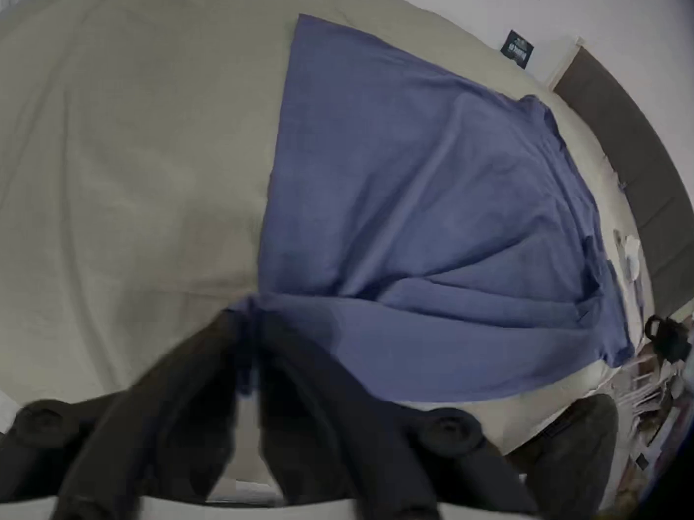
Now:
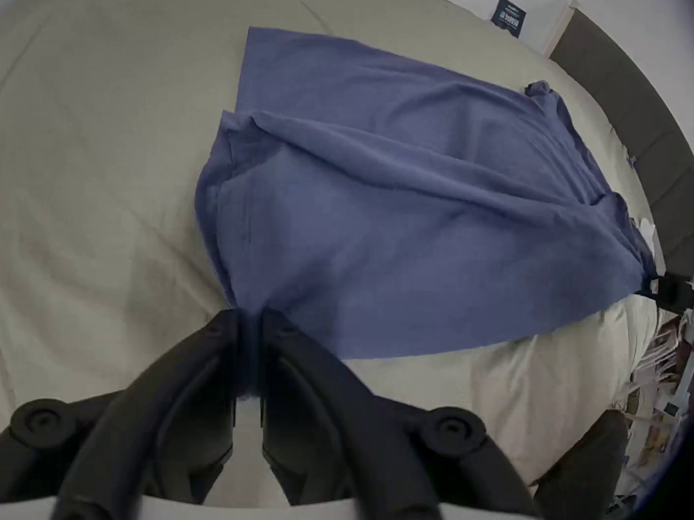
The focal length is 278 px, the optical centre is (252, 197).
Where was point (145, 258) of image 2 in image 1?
[225, 133]
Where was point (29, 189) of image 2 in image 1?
[118, 86]
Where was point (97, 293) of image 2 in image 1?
[181, 151]
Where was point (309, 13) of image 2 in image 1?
[342, 15]
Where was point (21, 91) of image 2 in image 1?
[101, 29]
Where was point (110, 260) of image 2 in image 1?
[195, 131]
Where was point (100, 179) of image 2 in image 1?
[186, 85]
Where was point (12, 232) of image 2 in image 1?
[98, 112]
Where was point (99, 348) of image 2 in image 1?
[178, 189]
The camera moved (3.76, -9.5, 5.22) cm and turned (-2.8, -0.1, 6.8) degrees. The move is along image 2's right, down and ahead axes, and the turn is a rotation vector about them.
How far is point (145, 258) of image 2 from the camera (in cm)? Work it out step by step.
In image 1: (225, 133)
Lens distortion: small
Without the rotation = (225, 133) rotated by (2.8, 0.1, -6.8) degrees = (217, 122)
Shift in y = 122 - 258 = -136 px
Pixels from centre = 122 - 197 = -75 px
Depth = (focal length * move down - pixels from centre * move ahead) / shift = (278 * (-9.5) - (-75) * 5.22) / (-136) = (-2641 - (-391.5)) / (-136) = -2249.5 / (-136) = 16.5 cm
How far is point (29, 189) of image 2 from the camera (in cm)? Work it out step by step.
In image 1: (118, 86)
Lens distortion: too large to triangulate
Depth ~ 17.6 cm
